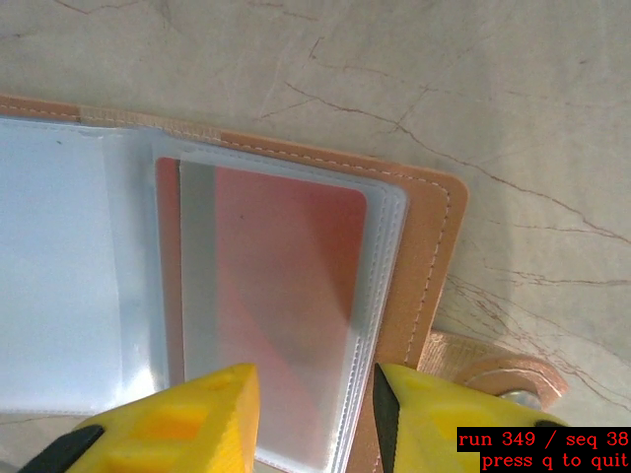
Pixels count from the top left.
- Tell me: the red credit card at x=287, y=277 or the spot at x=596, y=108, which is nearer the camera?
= spot at x=596, y=108
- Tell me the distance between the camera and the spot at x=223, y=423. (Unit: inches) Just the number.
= 2.5
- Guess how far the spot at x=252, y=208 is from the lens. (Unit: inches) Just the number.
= 3.7
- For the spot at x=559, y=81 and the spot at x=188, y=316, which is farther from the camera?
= spot at x=188, y=316
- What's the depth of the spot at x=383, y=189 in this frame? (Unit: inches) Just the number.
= 3.4
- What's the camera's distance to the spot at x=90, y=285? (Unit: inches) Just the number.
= 4.4
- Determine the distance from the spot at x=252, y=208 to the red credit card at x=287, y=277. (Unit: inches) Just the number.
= 0.8
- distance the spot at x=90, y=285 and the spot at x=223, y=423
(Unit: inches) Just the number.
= 2.8
